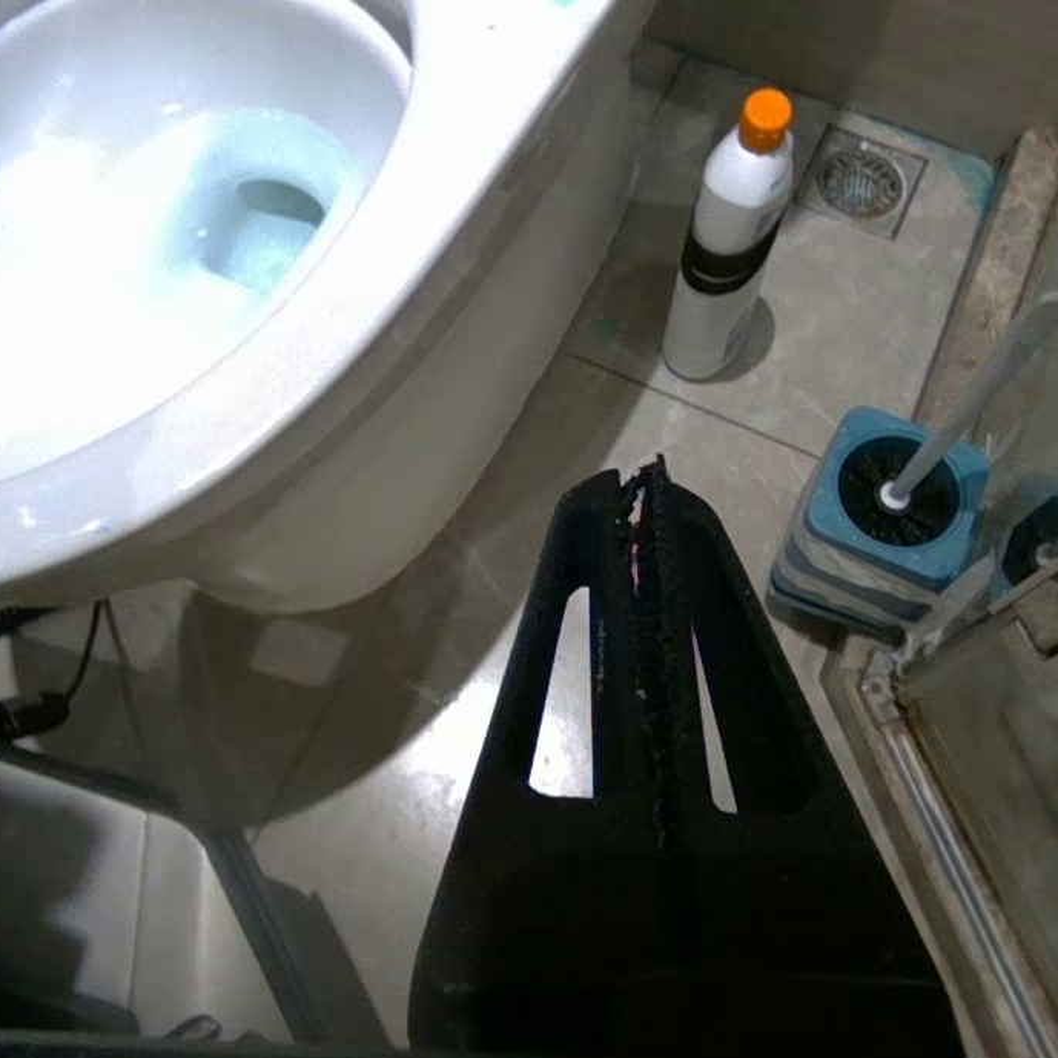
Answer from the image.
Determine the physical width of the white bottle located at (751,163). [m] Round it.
About 0.06 metres, judging by the image.
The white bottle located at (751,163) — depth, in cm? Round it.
The white bottle located at (751,163) sits about 65 centimetres away.
